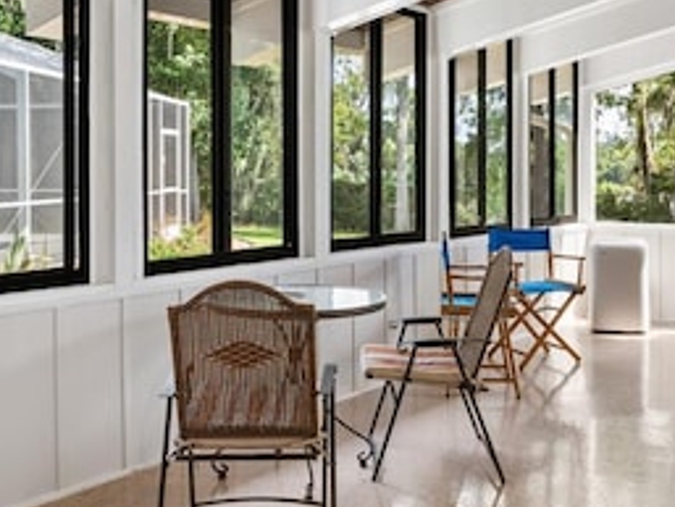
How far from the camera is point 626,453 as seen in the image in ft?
15.9

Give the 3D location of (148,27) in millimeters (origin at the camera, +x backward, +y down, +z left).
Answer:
(-4882, -1171, 972)

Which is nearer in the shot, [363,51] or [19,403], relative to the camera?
[19,403]

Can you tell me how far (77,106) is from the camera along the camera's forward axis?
177 inches

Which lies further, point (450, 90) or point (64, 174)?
point (450, 90)

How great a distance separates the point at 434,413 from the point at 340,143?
6.50ft

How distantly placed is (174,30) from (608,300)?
16.4ft

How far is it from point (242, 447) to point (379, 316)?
3156 millimetres

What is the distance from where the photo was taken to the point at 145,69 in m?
4.80

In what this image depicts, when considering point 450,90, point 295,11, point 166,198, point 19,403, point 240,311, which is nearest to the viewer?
point 240,311

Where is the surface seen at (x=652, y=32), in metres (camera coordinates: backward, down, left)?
(-7.92, -1.89, -2.69)

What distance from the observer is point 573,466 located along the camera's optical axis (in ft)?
15.2

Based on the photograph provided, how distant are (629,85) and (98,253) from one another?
6.60 meters

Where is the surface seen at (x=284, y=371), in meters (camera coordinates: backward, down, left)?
(-3.39, 0.41, 0.18)

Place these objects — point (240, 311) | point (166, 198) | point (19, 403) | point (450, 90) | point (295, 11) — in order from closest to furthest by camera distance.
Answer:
point (240, 311)
point (19, 403)
point (166, 198)
point (295, 11)
point (450, 90)

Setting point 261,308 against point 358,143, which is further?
point 358,143

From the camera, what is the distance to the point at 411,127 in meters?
7.30

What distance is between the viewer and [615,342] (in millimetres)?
8078

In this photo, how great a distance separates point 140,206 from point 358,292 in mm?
1153

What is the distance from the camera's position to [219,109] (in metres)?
5.36

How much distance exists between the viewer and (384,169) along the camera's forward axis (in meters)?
7.01

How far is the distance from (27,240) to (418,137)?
3714mm

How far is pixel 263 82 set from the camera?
18.9ft
